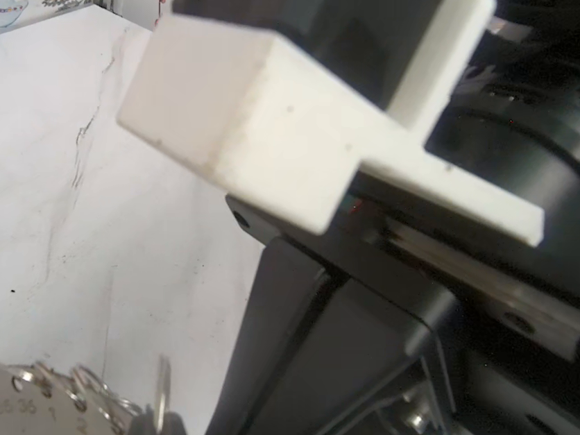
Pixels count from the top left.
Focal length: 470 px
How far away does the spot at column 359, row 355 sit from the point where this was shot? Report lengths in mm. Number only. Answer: 115
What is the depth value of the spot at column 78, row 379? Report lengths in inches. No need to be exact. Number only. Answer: 4
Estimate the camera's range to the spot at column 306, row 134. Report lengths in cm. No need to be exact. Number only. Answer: 7
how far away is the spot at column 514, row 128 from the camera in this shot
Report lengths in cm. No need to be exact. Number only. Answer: 15
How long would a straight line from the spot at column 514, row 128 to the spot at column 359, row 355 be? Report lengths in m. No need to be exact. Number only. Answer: 0.08
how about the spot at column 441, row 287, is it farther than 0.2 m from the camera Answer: nope
